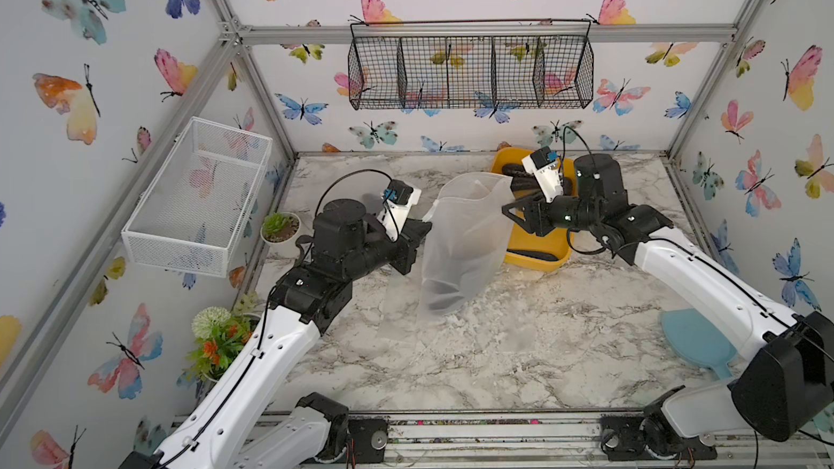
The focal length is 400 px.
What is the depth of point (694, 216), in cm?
113.6
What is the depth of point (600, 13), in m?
0.941
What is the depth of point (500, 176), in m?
0.809
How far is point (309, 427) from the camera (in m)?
0.607
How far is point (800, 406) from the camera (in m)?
0.423
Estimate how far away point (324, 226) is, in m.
0.524
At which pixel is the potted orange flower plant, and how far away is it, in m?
(219, 336), 0.697 m
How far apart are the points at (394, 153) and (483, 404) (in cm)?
74.7
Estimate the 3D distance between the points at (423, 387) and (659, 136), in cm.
97.4
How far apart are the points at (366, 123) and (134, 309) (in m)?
0.696
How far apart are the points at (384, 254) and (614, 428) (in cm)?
55.2
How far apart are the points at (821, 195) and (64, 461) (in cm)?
129.8
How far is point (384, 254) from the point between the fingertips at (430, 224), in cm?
12.5
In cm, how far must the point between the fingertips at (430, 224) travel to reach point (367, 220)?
17.9
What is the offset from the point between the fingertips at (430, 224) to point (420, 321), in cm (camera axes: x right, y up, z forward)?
-3.8, -23.3, 18.0
